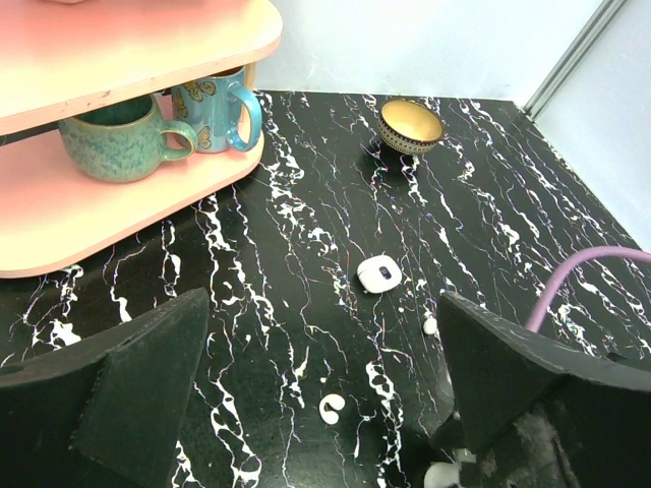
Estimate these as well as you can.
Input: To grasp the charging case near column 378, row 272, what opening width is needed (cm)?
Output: 5.3 cm
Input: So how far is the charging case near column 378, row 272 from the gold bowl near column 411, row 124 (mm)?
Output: 309 mm
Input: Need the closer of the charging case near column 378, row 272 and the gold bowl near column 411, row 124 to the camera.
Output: the charging case
